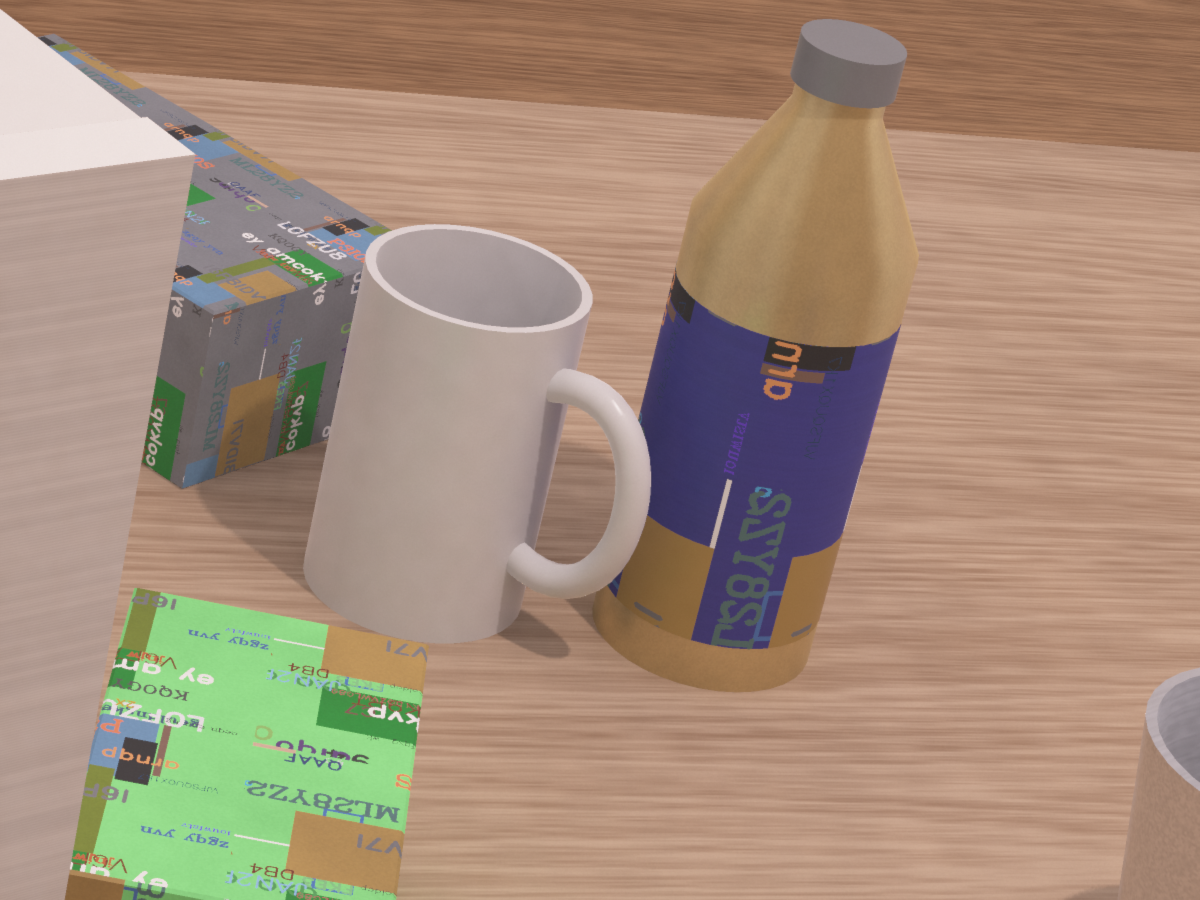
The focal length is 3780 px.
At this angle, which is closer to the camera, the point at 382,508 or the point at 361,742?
the point at 361,742

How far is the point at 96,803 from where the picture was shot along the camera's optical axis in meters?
0.857

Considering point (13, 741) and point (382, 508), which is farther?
point (382, 508)

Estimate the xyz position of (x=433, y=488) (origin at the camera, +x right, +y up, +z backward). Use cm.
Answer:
(-4.7, -1.1, -106.2)

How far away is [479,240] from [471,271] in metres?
0.010

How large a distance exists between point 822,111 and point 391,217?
329 mm

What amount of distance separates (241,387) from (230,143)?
0.113 meters

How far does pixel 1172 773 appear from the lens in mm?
943

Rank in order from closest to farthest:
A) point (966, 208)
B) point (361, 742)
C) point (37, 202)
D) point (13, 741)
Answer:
1. point (37, 202)
2. point (13, 741)
3. point (361, 742)
4. point (966, 208)

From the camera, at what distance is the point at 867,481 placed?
123.3cm

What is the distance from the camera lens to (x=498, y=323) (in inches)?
43.52

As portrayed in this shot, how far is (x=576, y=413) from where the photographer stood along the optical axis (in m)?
1.232

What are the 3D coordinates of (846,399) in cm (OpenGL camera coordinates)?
(6.9, 1.4, -105.9)

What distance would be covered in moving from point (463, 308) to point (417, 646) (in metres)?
0.183

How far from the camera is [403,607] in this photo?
108.1cm

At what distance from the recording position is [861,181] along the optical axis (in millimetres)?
1038

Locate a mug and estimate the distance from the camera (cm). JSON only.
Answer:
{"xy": [461, 438], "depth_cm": 105.5}

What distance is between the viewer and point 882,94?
1.032 meters
